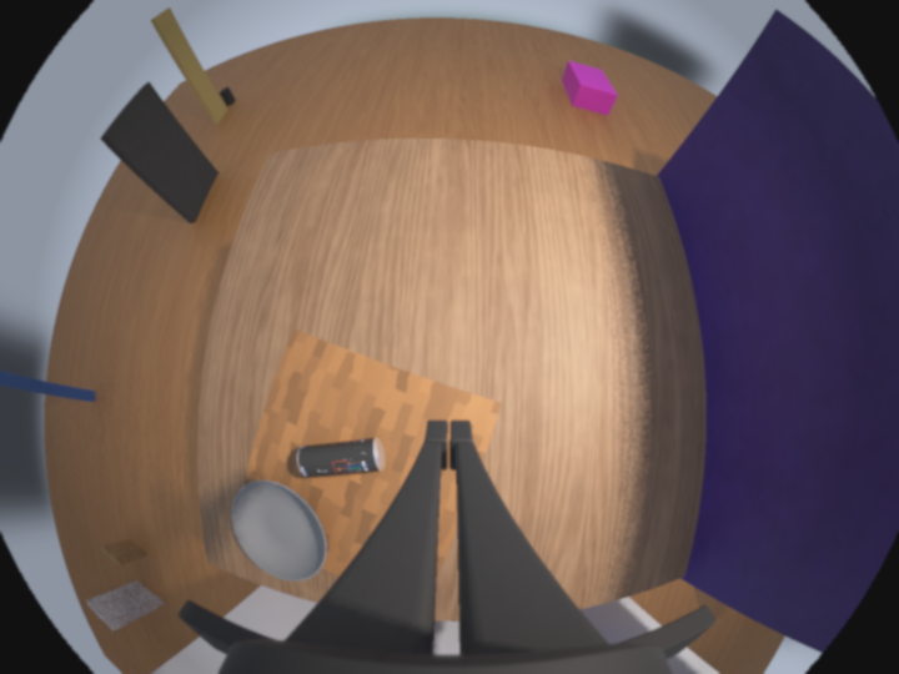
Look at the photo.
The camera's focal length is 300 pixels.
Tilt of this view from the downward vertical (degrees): 13°
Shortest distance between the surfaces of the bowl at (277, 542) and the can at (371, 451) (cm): 3.2 centimetres
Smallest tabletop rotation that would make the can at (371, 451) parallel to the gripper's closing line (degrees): 11°
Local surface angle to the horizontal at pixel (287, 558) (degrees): 34°
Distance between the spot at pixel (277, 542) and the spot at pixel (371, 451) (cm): 28.9 centimetres
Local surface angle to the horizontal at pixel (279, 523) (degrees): 0°
